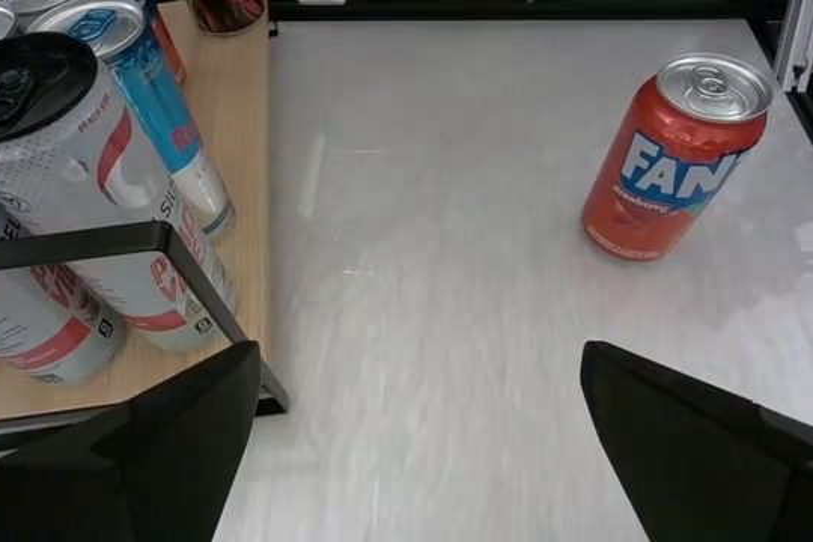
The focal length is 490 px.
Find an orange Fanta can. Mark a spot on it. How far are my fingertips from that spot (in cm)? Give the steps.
Where the fingertips would meet: at (416, 361), depth ≈ 11.0 cm
Orange Fanta can: at (669, 158), depth ≈ 25.6 cm
Ahead = object depth − fingertip depth = 25.6 − 11.0 = 14.6 cm
Right of the fingertips ≈ 14.7 cm
Down from the fingertips ≈ -8.1 cm
Total distance = √(ahead² + right² + down²) = √(14.6² + 14.7² + (-8.1)²) = 22.2 cm
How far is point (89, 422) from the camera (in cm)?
6.8
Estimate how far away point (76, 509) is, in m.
0.05
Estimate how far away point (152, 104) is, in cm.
22.3
